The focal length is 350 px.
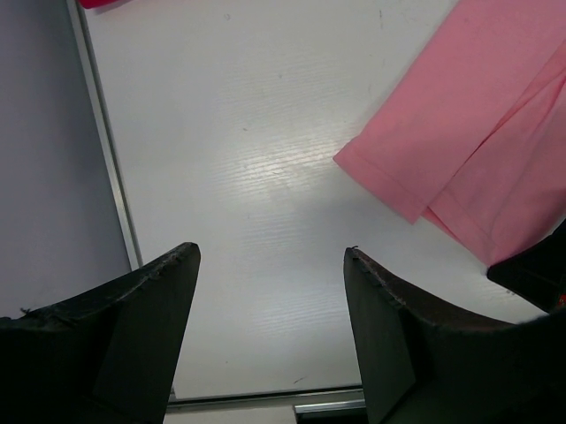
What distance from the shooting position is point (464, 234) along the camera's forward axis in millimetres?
343

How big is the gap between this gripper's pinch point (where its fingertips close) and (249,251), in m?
0.235

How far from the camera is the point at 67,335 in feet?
0.201

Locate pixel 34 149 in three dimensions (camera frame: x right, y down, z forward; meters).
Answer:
(-0.247, -0.065, 0.342)

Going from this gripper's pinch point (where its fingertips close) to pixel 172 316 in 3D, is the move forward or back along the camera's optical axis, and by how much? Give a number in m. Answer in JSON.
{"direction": "back", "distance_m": 0.032}

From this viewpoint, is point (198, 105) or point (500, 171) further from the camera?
point (198, 105)

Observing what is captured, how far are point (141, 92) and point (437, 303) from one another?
1.254ft

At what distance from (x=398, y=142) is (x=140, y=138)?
0.275 m

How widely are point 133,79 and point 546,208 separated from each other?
1.450ft

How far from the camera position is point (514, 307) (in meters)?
0.349

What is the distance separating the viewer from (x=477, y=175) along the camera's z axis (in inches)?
13.10

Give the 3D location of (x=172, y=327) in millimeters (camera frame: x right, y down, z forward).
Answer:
(-38, 38, 117)

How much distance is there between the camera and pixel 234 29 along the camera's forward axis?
354mm

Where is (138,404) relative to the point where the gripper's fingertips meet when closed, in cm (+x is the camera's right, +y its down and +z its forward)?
(-3.2, 3.4, -5.8)

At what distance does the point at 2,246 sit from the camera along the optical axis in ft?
0.970

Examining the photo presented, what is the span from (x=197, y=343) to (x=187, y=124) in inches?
9.81

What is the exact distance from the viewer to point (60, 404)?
0.064m

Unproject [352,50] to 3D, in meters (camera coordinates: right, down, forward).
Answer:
(0.068, -0.162, 0.340)

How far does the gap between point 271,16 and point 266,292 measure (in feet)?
0.948

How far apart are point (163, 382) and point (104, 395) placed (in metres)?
0.038

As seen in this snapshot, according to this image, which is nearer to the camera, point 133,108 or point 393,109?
point 393,109

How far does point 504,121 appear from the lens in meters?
0.327

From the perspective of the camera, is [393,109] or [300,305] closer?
[393,109]

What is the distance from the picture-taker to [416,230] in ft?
1.159

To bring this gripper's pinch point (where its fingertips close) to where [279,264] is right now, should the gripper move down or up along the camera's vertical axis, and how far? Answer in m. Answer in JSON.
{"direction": "down", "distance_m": 0.037}
